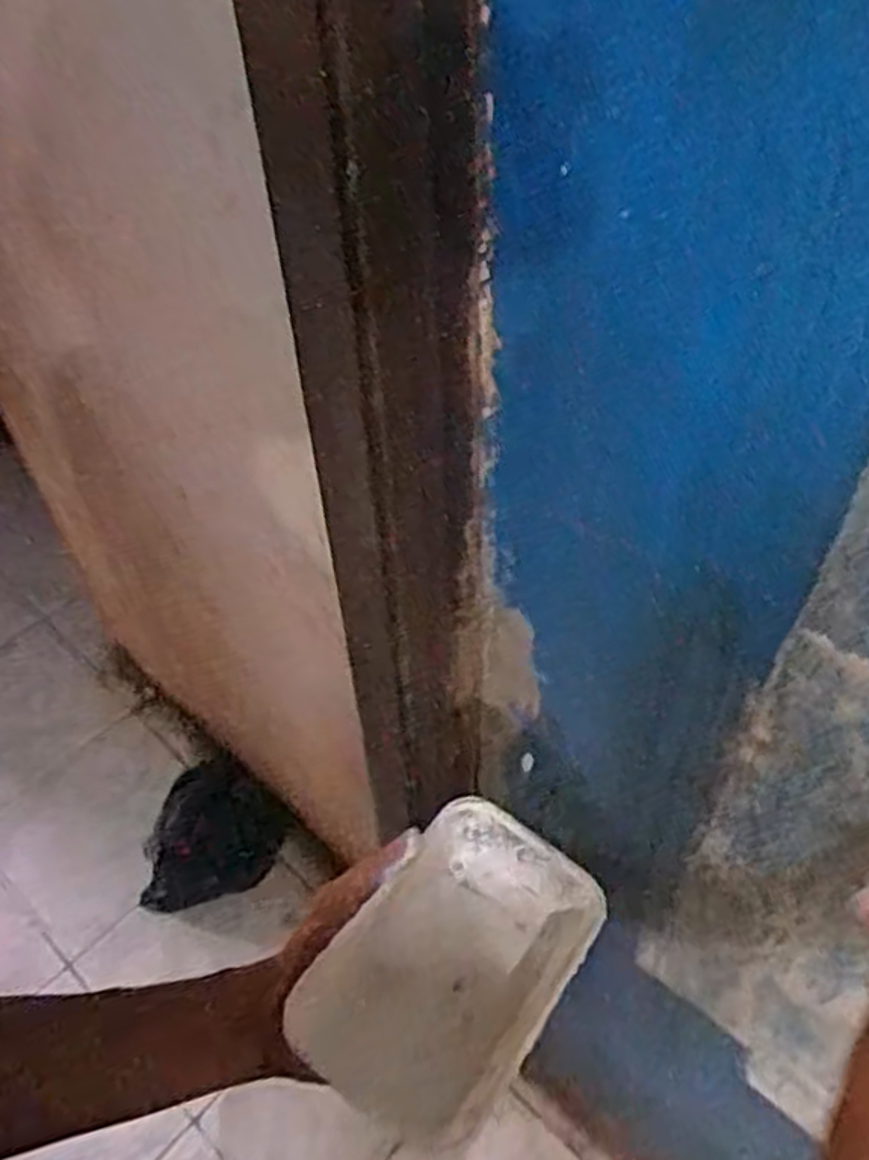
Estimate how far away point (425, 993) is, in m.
0.500
